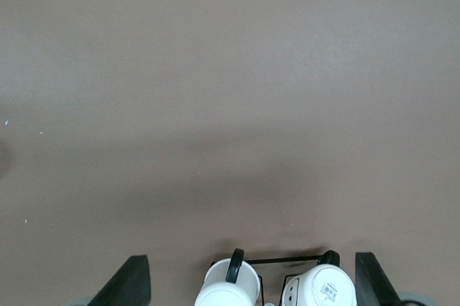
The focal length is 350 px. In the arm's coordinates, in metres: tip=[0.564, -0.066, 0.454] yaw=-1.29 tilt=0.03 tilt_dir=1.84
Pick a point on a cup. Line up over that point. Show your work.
Cup: pixel (319, 298)
Spot straight below the gripper: (276, 136)
Error right in the image ≈ 0.064 m
Error up in the image ≈ -0.219 m
Image right, in the arm's axes = (cos(yaw), sin(yaw)) = (cos(-1.29), sin(-1.29)) = (0.277, -0.961)
Image up, in the arm's axes = (-sin(yaw), cos(yaw)) = (0.961, 0.277)
Move = error right * image right + error up * image up = 0.064 * (0.277, -0.961) + (-0.219) * (0.961, 0.277) = (-0.193, -0.122) m
Goal = tip + move = (0.564, -0.066) + (-0.193, -0.122) = (0.371, -0.188) m
Distance to move = sqrt((-0.193)^2 + (-0.122)^2) = 0.228 m
Lined up already (within 0.02 m)? 0.228 >= 0.02, so no
